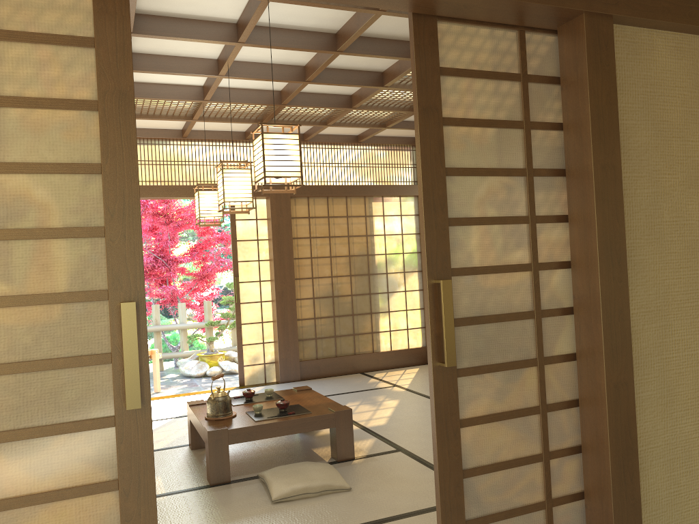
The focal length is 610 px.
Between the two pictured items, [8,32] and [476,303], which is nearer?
[8,32]

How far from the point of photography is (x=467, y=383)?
7.15 feet

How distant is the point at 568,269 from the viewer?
2.37 m

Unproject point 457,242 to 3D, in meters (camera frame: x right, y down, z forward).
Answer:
(0.39, -0.07, 2.18)

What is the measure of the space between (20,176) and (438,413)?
151 cm

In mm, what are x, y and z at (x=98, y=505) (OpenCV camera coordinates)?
(-706, 687, 1704)

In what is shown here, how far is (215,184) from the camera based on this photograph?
5513 mm

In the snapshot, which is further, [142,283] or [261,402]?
[261,402]

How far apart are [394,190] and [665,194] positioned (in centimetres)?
552

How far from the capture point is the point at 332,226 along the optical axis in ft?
24.9

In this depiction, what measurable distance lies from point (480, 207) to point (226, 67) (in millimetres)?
3043

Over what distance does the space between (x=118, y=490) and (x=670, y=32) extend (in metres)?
2.60

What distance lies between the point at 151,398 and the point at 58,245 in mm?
5520

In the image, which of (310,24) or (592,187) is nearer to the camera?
(592,187)

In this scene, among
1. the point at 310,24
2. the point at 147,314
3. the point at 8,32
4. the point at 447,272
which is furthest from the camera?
the point at 147,314

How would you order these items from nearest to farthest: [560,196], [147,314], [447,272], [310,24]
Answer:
1. [447,272]
2. [560,196]
3. [310,24]
4. [147,314]

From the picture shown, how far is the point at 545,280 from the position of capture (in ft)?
7.62

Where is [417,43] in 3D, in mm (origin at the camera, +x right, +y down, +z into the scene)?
(238, -767, 2123)

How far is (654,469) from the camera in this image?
234 cm

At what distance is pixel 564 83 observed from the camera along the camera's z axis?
2.30 metres

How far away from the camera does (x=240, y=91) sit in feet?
18.2

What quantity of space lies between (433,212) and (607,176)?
0.67 metres

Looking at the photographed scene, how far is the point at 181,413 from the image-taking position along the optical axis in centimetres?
592
